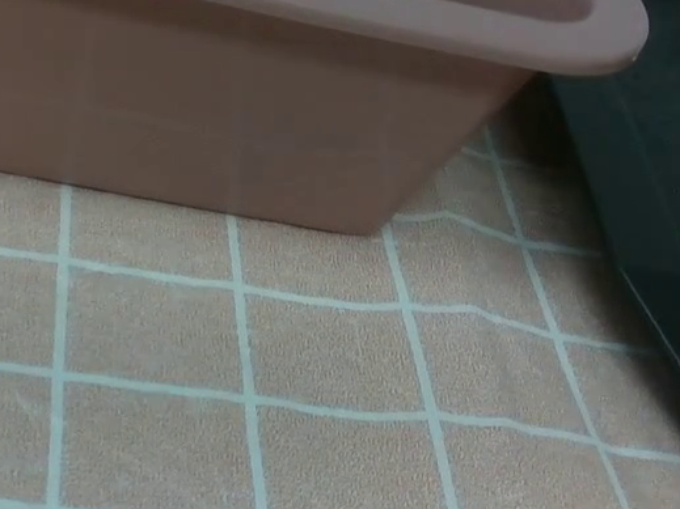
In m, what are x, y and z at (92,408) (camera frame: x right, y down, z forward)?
(-0.057, 0.036, 0.269)

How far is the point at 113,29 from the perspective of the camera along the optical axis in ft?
0.89

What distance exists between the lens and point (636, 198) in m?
0.36

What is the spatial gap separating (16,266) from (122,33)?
6.6cm

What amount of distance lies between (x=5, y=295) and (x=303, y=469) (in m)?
0.09

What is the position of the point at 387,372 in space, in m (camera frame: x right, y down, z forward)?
(0.012, 0.031, 0.312)

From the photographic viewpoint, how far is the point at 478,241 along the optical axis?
0.37 m

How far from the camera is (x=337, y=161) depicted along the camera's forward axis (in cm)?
31.7

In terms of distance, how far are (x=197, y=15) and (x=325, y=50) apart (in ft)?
0.10

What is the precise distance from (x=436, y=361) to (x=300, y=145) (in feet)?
0.22

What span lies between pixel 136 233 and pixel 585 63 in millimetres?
120

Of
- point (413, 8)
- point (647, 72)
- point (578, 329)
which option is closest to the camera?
point (413, 8)

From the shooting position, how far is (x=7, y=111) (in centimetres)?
29.4

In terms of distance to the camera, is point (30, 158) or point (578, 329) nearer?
point (30, 158)

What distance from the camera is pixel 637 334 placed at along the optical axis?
361 mm

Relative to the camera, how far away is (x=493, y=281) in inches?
13.97

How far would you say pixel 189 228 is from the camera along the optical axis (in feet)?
1.07

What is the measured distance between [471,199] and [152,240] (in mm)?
111

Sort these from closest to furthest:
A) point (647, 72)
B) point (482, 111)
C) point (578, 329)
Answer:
point (482, 111) < point (578, 329) < point (647, 72)

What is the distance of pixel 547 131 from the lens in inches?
16.73

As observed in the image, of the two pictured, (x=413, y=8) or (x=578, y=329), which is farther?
(x=578, y=329)

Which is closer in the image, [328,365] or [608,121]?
[328,365]

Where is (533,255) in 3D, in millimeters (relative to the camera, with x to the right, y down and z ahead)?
(57, 1, 372)
